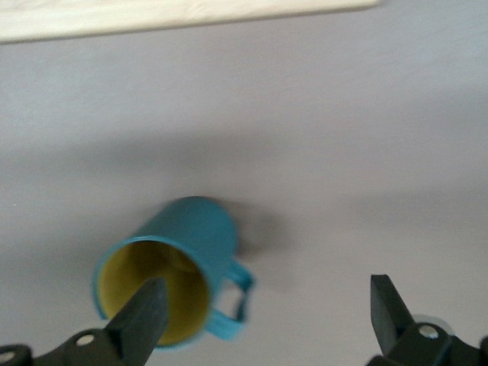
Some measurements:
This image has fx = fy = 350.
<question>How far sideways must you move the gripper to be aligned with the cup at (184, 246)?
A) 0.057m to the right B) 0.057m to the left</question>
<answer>B)</answer>
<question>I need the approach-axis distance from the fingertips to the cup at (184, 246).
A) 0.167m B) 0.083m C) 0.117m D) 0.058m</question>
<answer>D)</answer>
